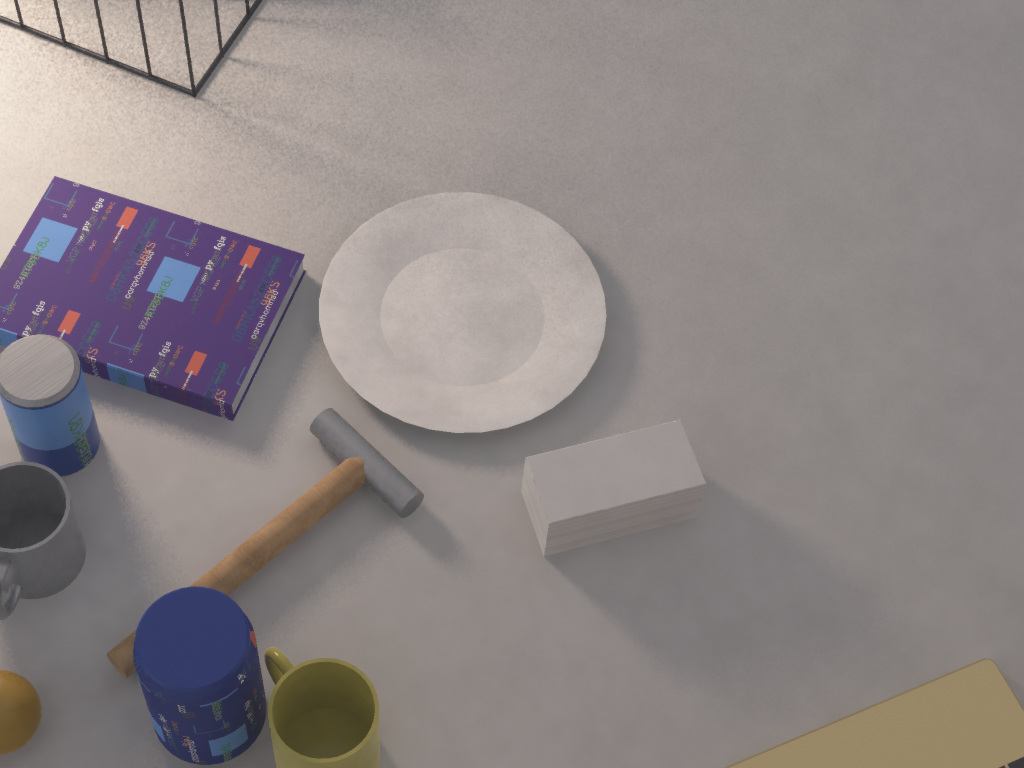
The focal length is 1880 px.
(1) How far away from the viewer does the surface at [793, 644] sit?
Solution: Roughly 1.50 m.
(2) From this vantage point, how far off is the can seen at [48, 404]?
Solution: Roughly 1.44 m.
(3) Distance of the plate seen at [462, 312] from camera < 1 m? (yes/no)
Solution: No.
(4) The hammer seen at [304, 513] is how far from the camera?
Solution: Roughly 1.51 m.
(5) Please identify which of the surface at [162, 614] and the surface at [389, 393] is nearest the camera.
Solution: The surface at [162, 614].
